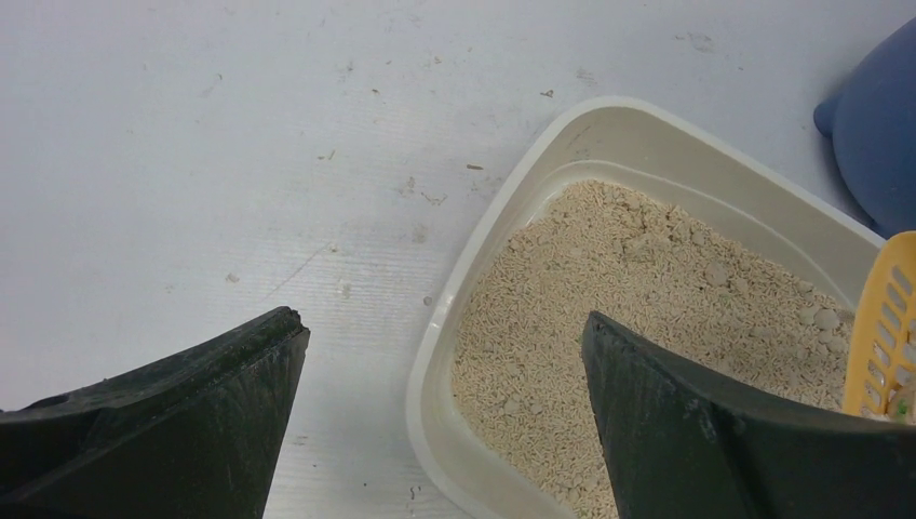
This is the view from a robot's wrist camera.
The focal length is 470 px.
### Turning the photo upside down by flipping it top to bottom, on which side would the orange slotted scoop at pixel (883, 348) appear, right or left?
right

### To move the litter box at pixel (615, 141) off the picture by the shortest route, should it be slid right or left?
right

